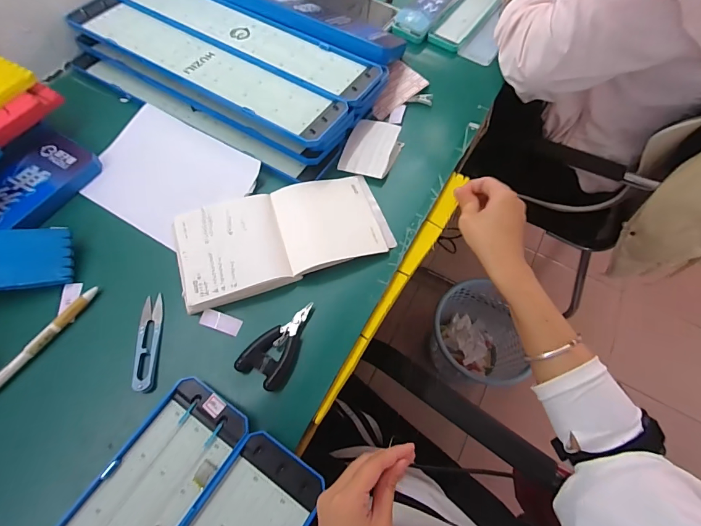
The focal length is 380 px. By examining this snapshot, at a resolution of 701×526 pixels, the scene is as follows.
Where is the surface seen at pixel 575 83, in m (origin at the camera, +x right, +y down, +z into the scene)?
(0.318, -0.254, 0.538)

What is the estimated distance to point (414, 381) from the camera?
532 mm

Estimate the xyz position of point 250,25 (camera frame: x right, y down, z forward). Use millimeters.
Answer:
(-151, -360, 576)

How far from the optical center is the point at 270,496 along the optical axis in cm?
34.0

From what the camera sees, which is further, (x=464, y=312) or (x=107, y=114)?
(x=464, y=312)

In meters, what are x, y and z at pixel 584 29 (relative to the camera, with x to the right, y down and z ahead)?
(0.303, -0.303, 0.494)

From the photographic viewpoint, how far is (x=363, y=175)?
1.666ft

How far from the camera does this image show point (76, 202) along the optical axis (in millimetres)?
490

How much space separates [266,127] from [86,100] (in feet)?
0.992

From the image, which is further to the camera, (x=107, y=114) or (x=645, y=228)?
(x=645, y=228)

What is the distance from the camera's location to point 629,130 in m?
0.679

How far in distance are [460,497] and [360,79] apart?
699 mm

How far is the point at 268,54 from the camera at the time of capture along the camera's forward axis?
54.6 cm

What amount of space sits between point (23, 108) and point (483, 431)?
70.9 cm

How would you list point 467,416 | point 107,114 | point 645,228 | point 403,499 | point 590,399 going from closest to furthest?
point 590,399 < point 403,499 < point 467,416 < point 107,114 < point 645,228

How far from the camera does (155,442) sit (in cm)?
36.0

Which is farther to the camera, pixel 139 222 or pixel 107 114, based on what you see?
pixel 107 114

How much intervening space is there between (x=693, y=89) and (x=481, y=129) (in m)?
0.360

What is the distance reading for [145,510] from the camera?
0.337 meters

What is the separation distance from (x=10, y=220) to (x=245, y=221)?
0.909 feet

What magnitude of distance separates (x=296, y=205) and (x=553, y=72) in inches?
15.66

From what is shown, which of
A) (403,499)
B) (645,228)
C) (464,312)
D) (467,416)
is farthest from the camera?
(464,312)

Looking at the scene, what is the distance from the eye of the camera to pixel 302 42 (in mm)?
559
